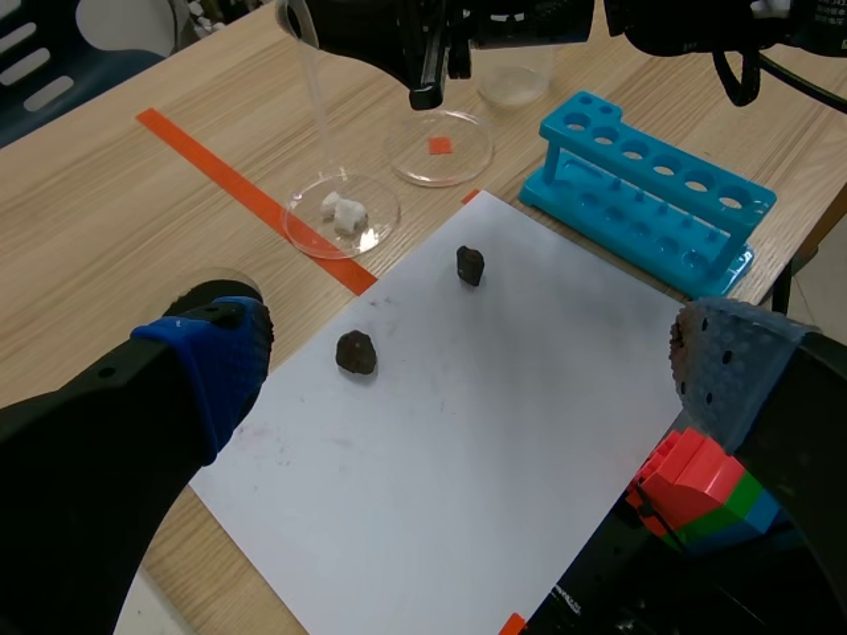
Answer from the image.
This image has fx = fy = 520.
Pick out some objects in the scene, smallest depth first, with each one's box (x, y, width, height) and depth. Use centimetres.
white paper sheet: [192, 193, 488, 442]; 30.8 cm
dark brown rock: [336, 331, 41, 43]; 32.7 cm
dark brown rock: [457, 246, 27, 41]; 35.6 cm
blue test tube rack: [520, 91, 257, 208]; 37.5 cm
clear petri dish: [139, 267, 123, 57]; 38.2 cm
clear petri dish: [283, 171, 117, 88]; 41.3 cm
clear petri dish: [385, 110, 109, 77]; 45.1 cm
red plastic block: [429, 136, 24, 19]; 45.3 cm
clear plastic cup: [472, 46, 84, 61]; 45.7 cm
dark blue chair: [0, 0, 163, 148]; 97.7 cm

